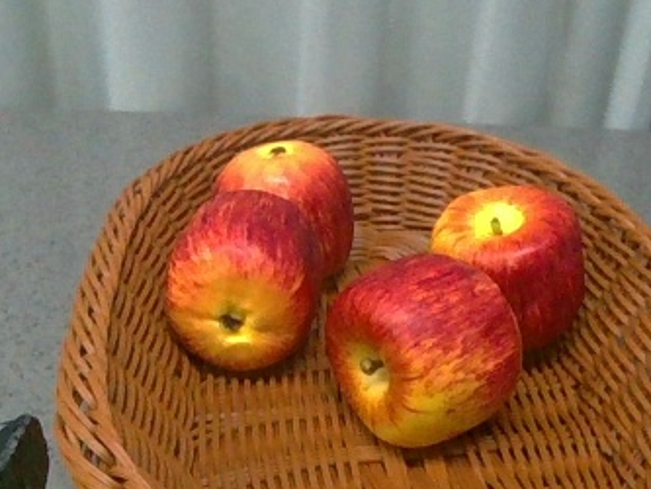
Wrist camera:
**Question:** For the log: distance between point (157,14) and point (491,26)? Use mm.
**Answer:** around 267 millimetres

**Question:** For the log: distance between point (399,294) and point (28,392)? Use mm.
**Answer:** around 171 millimetres

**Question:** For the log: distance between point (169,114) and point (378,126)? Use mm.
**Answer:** around 263 millimetres

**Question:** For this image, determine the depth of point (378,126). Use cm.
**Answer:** around 44.8 centimetres

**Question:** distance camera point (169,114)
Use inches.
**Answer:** around 25.6 inches

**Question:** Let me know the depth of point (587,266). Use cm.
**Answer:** around 35.9 centimetres

